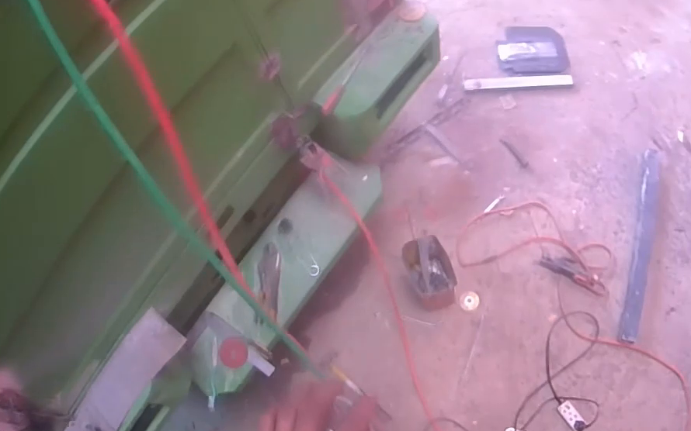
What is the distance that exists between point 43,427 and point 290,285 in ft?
2.35

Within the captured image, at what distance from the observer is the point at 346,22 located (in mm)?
1007

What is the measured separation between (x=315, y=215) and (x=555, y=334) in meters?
0.82

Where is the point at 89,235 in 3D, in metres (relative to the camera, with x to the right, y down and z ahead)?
(-0.463, 0.044, 0.769)

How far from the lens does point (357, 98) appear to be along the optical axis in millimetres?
1078

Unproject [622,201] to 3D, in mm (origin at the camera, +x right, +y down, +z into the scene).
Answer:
(962, -36, 1453)

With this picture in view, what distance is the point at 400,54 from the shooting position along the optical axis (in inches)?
44.02

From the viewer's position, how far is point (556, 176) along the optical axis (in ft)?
5.02

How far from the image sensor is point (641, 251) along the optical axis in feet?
4.47

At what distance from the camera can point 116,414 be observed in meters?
0.86

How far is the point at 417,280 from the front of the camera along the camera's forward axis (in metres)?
1.40

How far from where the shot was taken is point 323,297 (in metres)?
1.56

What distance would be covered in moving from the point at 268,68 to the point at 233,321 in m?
0.65

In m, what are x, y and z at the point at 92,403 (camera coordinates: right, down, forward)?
(-0.564, 0.421, 0.883)

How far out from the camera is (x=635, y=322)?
127.9cm
